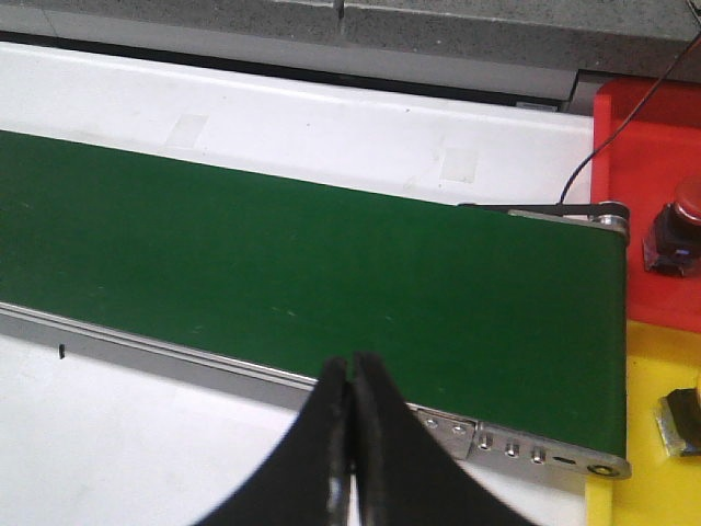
Operator: Tell me whether the jaws would still fall short of the red tray at pixel [639, 170] once pushed 20 cm along their axis. (Y/N)
Robot: Y.
Operator: Measure the gap from the fingertips to the red button at pixel [687, 192].
Robot: 33.8 cm.
Operator: Exercise: find the lateral displacement from the fingertips to the red tray at pixel [639, 170].
Robot: 24.7 cm right.
